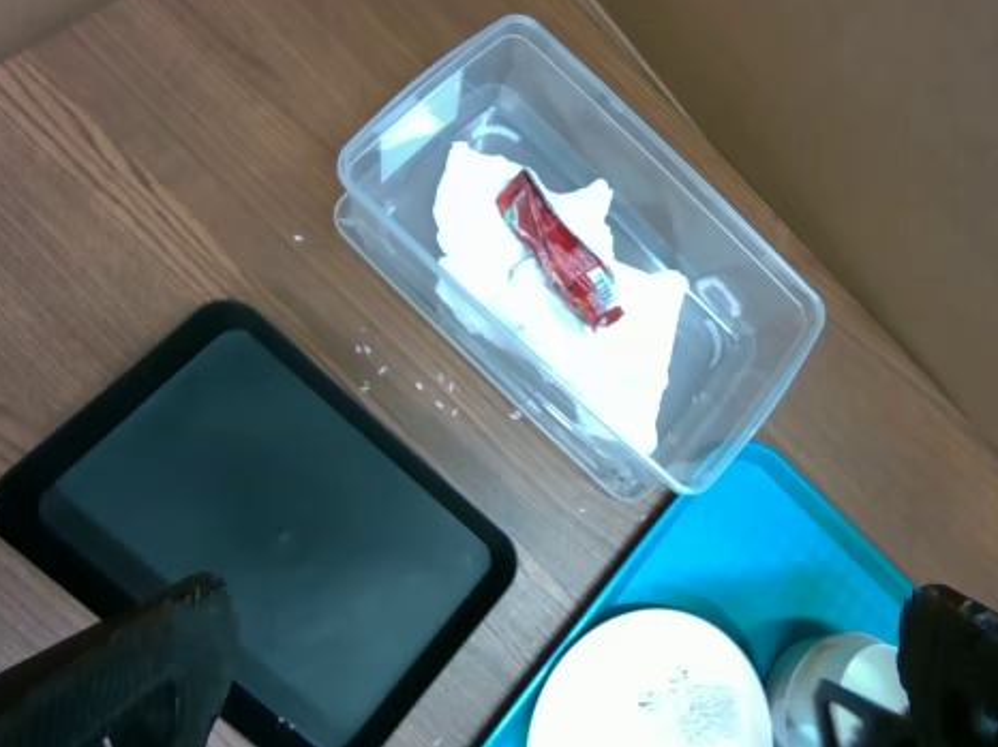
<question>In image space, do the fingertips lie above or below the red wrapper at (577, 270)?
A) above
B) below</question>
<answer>B) below</answer>
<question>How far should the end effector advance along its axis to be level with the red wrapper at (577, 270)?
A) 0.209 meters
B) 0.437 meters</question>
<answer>B) 0.437 meters</answer>
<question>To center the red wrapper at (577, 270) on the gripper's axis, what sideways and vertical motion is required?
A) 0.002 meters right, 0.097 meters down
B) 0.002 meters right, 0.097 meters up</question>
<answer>A) 0.002 meters right, 0.097 meters down</answer>
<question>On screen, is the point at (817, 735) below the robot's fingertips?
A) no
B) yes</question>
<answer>B) yes</answer>
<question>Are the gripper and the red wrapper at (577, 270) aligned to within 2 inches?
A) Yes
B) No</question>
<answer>B) No</answer>
